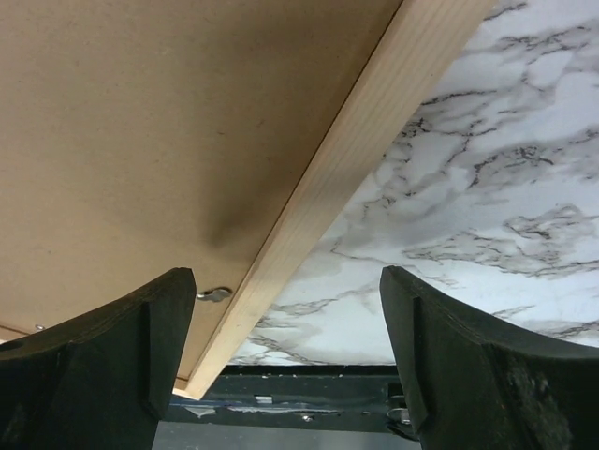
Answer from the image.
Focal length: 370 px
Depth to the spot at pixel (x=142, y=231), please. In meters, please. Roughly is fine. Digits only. 0.16
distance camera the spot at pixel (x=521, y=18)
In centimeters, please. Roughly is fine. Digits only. 9
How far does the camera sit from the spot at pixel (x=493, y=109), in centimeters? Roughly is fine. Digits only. 11
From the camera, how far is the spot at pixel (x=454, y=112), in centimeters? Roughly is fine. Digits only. 11
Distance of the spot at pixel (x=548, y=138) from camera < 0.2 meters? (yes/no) yes
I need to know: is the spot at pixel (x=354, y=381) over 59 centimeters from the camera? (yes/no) no
